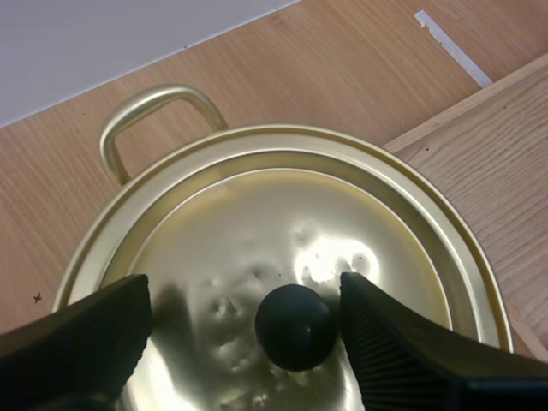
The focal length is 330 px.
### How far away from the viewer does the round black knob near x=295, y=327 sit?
99 millimeters

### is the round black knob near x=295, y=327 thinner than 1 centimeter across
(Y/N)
N

